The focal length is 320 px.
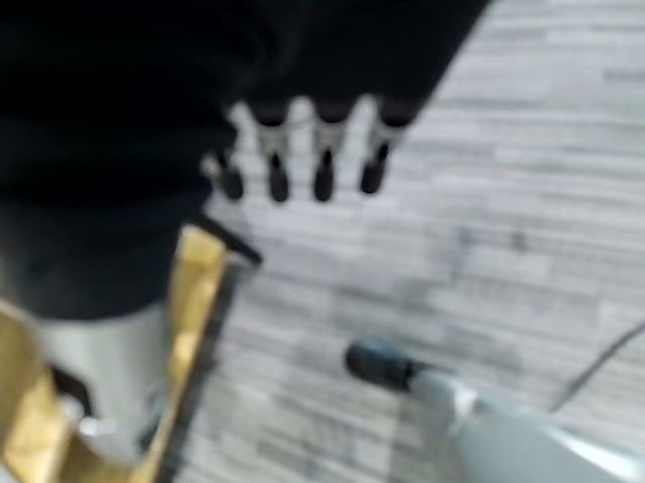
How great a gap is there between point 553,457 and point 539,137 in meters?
0.64

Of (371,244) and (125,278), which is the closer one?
(125,278)

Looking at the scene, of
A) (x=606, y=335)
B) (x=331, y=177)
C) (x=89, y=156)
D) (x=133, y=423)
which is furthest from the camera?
(x=606, y=335)

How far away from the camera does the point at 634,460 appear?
0.478 ft

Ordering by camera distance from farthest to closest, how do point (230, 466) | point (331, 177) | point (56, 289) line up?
point (230, 466) → point (331, 177) → point (56, 289)

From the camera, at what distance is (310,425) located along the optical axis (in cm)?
57.6

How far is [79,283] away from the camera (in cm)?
8.5

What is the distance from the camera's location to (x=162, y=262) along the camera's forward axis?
95mm

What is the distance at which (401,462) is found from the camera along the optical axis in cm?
51.7

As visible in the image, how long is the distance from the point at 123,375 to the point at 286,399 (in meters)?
0.54

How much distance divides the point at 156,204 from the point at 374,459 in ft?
1.95

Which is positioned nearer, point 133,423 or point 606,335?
point 133,423

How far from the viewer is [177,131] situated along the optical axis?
67mm

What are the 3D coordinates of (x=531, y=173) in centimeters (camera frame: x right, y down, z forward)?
(41.6, -15.5, 59.3)

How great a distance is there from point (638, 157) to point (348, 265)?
53.7cm

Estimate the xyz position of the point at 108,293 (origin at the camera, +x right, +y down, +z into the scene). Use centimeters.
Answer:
(-5.6, 1.0, 9.1)

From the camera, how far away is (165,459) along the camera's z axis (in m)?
0.64

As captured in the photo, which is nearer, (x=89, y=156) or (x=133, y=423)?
(x=89, y=156)

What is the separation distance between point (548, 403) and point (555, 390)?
2.1 centimetres

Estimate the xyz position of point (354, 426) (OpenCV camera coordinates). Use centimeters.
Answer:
(8.2, 29.5, 55.5)

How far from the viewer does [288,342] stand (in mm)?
634

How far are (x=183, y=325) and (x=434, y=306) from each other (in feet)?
1.48

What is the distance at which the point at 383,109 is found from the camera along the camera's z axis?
0.12 meters
